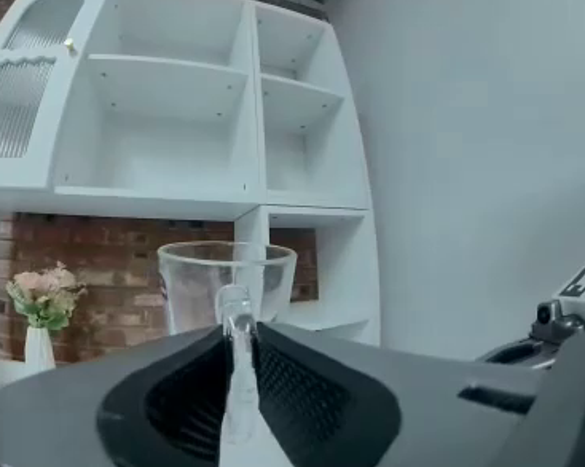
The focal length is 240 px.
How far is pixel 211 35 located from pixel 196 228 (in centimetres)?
66.0

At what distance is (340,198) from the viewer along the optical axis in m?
0.57

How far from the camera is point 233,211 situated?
52.5 centimetres

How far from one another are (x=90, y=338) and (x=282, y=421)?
739 millimetres

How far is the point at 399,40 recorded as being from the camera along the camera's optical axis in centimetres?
80.9

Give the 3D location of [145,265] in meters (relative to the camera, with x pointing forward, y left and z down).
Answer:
(0.612, 0.418, 0.102)

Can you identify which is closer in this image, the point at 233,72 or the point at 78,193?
the point at 78,193

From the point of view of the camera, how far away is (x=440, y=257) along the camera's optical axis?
0.78m

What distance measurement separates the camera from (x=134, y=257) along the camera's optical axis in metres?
0.60

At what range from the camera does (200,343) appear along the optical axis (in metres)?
0.09

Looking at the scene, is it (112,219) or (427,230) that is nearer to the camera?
(112,219)

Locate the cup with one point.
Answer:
(225,274)

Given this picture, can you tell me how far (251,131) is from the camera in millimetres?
487

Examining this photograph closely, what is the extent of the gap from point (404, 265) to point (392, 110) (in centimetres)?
60.3

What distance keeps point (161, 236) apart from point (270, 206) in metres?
0.38

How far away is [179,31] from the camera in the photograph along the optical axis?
0.57 metres

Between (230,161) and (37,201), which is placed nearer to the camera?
(37,201)

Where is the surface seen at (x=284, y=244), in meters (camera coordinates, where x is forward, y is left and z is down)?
(0.824, 0.026, 0.038)
